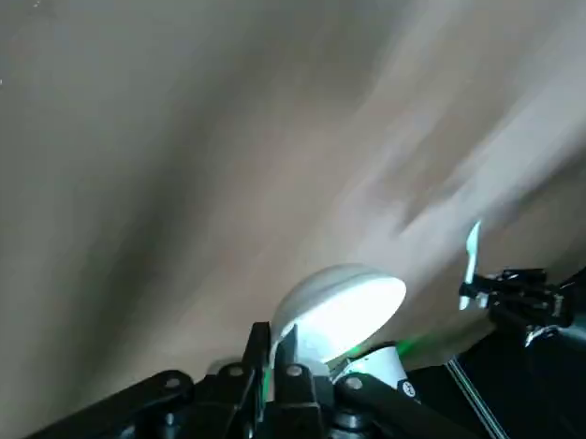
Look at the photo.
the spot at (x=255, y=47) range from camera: 0.27 m
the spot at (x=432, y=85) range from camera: 0.36 m
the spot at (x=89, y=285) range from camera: 0.38 m
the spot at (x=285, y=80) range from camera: 0.30 m
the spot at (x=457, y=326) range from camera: 1.07 m
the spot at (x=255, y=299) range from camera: 0.53 m
